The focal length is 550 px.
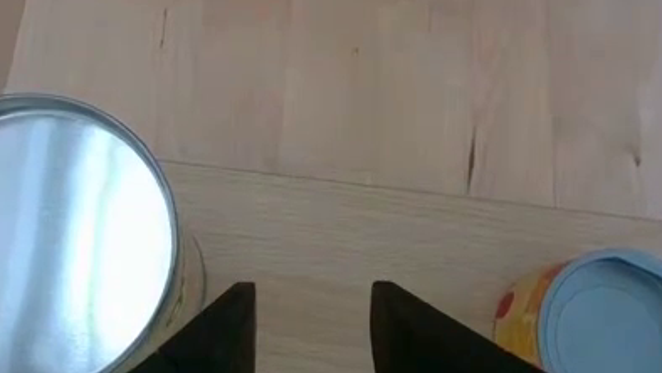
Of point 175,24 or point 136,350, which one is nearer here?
point 136,350

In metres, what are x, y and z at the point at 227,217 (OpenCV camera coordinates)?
(-0.042, 0.012, 0.215)

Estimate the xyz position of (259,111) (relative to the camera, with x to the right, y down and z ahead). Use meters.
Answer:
(-0.037, -0.038, 0.276)

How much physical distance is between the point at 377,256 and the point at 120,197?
0.416 feet

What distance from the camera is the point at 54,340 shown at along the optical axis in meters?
0.105

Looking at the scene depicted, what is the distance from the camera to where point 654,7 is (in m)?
0.332

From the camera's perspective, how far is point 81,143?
11.6 centimetres

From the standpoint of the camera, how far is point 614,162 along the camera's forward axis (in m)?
0.301

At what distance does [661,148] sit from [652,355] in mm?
144

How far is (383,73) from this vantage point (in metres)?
0.294

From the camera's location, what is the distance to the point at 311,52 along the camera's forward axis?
0.952 feet

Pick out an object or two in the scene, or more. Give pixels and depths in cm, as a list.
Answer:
- blue-lidded can [619, 326]: 20.3 cm
- silver-topped can [21, 269]: 10.7 cm

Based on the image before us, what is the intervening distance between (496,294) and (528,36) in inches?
6.24

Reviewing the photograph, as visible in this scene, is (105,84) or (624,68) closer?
(105,84)

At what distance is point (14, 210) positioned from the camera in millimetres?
110

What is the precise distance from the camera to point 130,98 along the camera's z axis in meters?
0.267

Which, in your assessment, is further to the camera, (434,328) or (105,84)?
(105,84)

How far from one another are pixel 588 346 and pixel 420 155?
0.394ft
